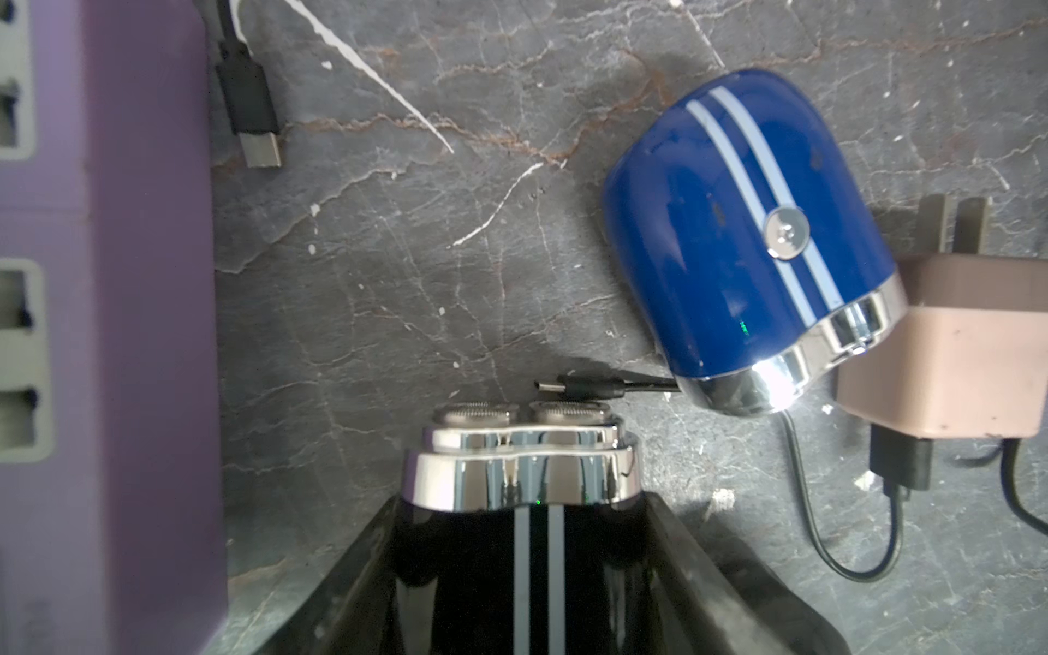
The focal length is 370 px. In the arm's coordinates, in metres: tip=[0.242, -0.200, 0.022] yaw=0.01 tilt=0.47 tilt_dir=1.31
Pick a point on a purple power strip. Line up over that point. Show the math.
Purple power strip: at (111, 510)
Spot straight below the gripper: (516, 496)
Offset right in the picture ≈ -0.081 m
Offset up in the picture ≈ 0.016 m (measured parallel to the ground, though from here the point appears below the landing spot)
Picture right, in the arm's axes = (cos(yaw), sin(yaw)) = (cos(0.01), sin(0.01)) = (1.000, 0.010)
Picture up, in the arm's axes = (-sin(yaw), cos(yaw)) = (-0.010, 1.000)
Move = offset right × picture right + offset up × picture up = -0.081 × (1.000, 0.010) + 0.016 × (-0.010, 1.000) = (-0.081, 0.015) m
Target = tip + move = (0.242, -0.200) + (-0.081, 0.015) = (0.161, -0.185) m
Distance to move = √((-0.081)² + 0.015²) = 0.082 m
Lined up before moving (within 0.02 m)? 0.082 ≥ 0.02, so no
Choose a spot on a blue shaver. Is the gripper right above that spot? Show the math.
Blue shaver: at (755, 257)
Spot straight below the gripper: (516, 496)
Offset right in the picture ≈ 0.047 m
Offset up in the picture ≈ 0.062 m
Picture right, in the arm's axes = (cos(yaw), sin(yaw)) = (cos(0.01), sin(0.01)) = (1.000, 0.010)
Picture up, in the arm's axes = (-sin(yaw), cos(yaw)) = (-0.010, 1.000)
Move = offset right × picture right + offset up × picture up = 0.047 × (1.000, 0.010) + 0.062 × (-0.010, 1.000) = (0.046, 0.062) m
Target = tip + move = (0.242, -0.200) + (0.046, 0.062) = (0.288, -0.138) m
Distance to move = √(0.046² + 0.062²) = 0.077 m
Lined up (within 0.02 m)? 0.077 ≥ 0.02, so no
